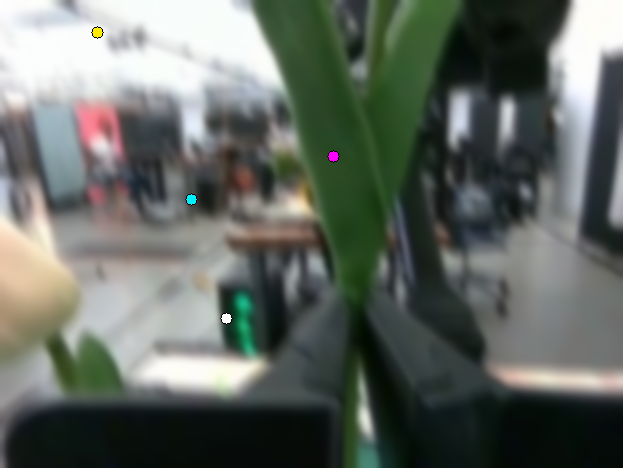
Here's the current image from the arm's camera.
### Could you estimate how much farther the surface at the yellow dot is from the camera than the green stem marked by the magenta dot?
5.04 m behind.

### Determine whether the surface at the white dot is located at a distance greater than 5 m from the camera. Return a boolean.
False

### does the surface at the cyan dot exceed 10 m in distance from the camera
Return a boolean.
False

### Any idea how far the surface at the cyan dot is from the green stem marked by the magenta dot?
That's roughly 5.89 m.

